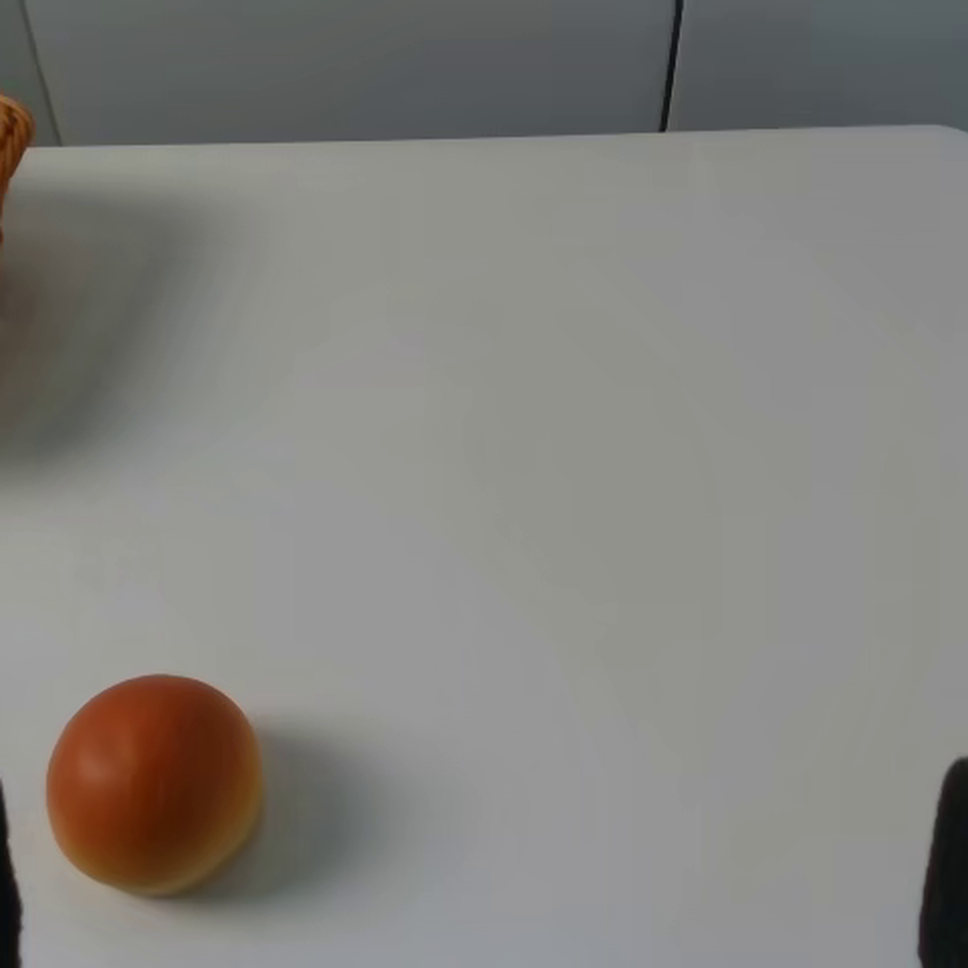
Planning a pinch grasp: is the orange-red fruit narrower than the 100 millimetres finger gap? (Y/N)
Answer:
Y
